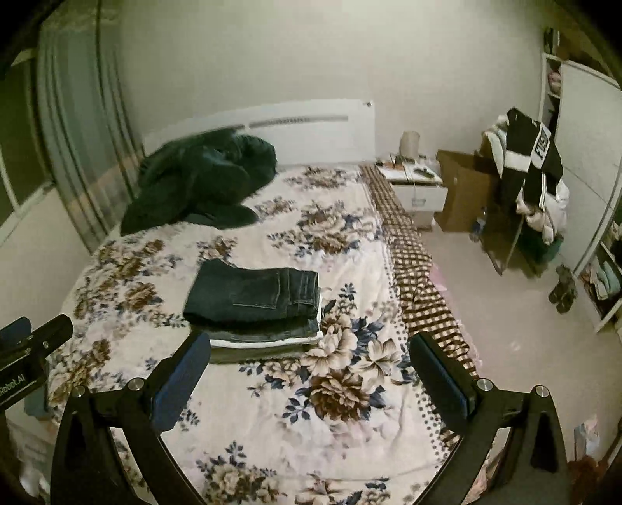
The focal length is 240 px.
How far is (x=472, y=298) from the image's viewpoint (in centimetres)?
143.9

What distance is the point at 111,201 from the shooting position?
1.439 m

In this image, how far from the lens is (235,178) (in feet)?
4.161

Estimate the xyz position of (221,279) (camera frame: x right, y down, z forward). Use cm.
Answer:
(-26.2, 4.6, 67.7)

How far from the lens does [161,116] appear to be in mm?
1554

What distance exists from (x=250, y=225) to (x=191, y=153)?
58.9 centimetres

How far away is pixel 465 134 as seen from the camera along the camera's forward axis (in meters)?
1.702

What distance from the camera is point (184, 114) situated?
1585 mm

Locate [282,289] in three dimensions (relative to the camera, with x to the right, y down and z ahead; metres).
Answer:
(-0.074, 0.069, 0.638)

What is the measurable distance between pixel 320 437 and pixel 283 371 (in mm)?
229

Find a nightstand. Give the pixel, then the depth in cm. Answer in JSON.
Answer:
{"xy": [418, 185], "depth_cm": 165.8}

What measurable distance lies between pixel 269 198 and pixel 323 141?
30.99 inches

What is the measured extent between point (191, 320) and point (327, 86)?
75.05 inches

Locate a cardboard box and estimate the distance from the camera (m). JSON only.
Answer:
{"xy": [463, 190], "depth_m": 1.661}

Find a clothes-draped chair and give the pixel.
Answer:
(533, 187)

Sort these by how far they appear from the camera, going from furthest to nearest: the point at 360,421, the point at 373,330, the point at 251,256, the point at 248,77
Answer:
the point at 248,77
the point at 251,256
the point at 373,330
the point at 360,421

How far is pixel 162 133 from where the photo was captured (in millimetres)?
1644

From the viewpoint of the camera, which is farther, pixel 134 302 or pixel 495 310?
pixel 495 310

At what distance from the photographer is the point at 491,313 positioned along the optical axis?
1327 millimetres

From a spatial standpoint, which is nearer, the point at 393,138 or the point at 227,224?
the point at 227,224
